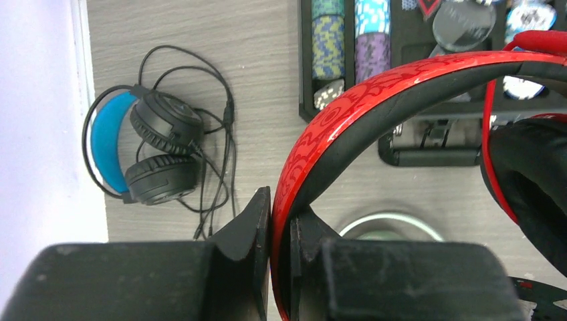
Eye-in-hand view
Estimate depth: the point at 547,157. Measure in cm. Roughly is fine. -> Along the camera's viewing axis, the point at 547,157 is 12 cm out.
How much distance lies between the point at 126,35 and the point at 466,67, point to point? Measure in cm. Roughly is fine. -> The actual distance between the point at 126,35 and the point at 466,67 is close to 54 cm.
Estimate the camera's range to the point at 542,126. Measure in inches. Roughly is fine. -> From the lens, the point at 542,126 is about 5 in away.
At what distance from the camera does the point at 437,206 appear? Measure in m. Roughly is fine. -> Relative to the camera, the point at 437,206 sits at a depth of 0.38 m.
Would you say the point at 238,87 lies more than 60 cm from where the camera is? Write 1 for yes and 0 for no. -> 0
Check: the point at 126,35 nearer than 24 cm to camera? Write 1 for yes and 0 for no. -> 0
